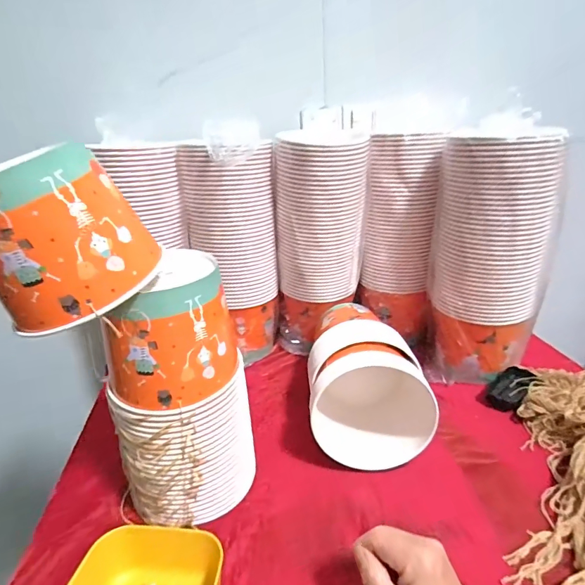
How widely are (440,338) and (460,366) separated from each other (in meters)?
0.061

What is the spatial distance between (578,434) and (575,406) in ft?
0.131

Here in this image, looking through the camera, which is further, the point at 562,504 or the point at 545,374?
the point at 545,374

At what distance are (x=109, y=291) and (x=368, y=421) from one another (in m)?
0.447

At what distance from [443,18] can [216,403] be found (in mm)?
786

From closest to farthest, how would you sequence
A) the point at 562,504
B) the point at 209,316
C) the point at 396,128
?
the point at 209,316 → the point at 562,504 → the point at 396,128

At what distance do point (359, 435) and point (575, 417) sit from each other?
31.0cm

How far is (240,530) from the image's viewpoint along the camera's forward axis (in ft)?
1.622

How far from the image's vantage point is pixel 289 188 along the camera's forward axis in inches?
28.14

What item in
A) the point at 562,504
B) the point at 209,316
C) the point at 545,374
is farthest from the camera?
the point at 545,374

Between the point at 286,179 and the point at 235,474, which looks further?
the point at 286,179

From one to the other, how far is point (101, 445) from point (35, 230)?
0.431 m

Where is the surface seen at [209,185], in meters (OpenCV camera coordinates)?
(-0.146, -0.190, 0.708)

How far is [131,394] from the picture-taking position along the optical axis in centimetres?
43.0

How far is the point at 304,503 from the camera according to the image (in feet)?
1.699

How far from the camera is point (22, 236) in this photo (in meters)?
0.329

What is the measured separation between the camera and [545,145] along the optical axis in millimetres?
553

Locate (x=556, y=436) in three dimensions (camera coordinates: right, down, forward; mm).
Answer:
(395, 215, 600)

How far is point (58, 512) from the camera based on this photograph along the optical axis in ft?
1.710

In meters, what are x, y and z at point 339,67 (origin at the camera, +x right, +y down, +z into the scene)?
(0.096, -0.454, 0.806)

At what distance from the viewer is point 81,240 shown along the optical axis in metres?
0.349

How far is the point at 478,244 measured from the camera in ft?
2.143

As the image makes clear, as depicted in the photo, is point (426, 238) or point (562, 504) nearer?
point (562, 504)
